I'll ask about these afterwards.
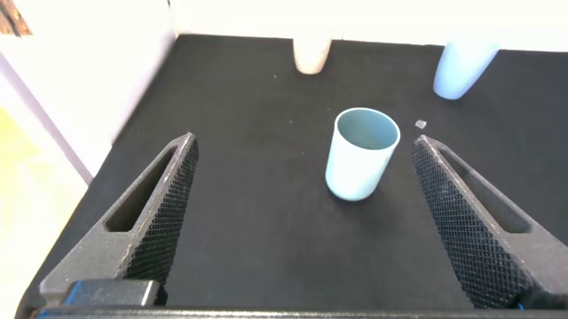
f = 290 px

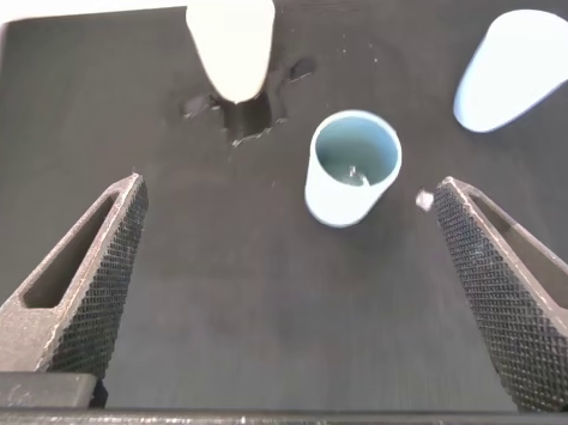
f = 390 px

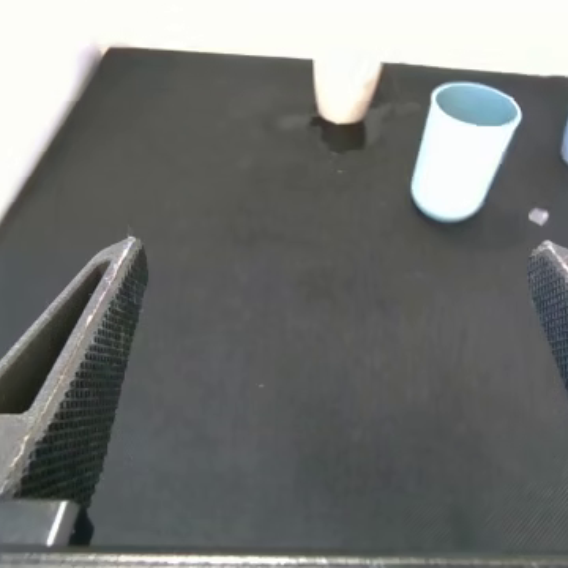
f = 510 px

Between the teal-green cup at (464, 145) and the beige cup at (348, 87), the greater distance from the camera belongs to the beige cup.
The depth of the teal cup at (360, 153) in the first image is 29.4 cm.
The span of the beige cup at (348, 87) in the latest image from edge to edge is 6.5 cm.
